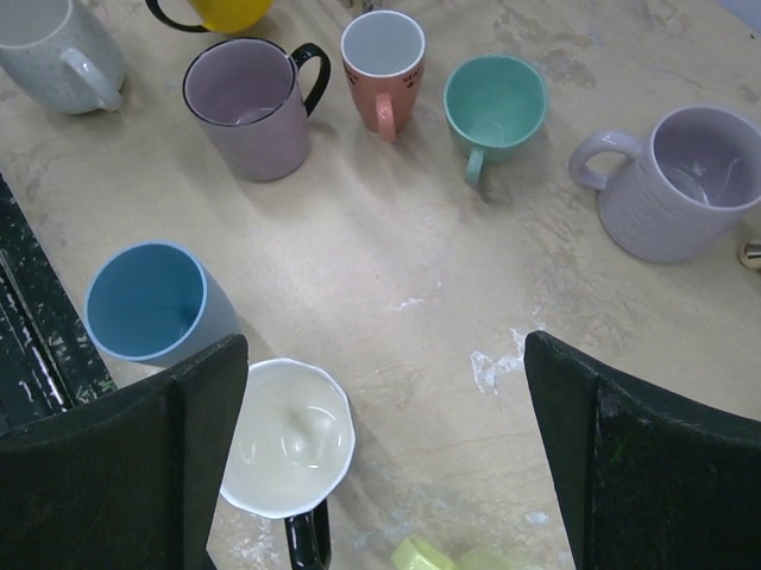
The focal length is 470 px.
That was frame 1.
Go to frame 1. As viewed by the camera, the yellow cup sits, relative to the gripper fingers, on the left.
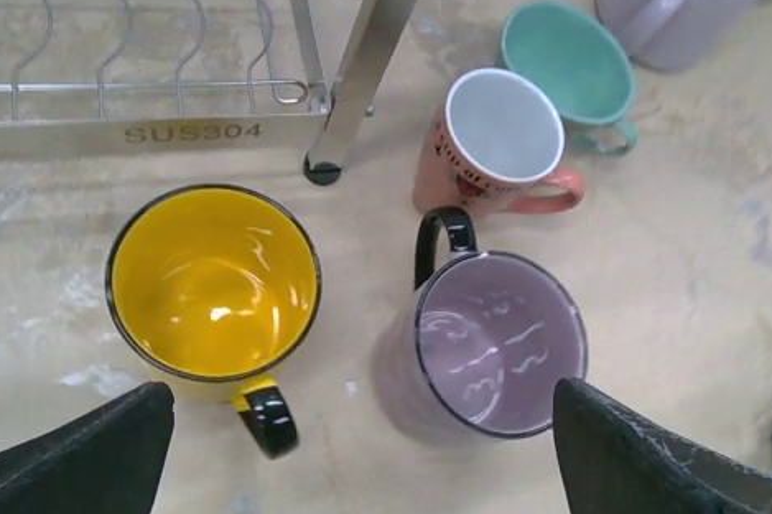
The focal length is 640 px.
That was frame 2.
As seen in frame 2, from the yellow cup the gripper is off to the right.
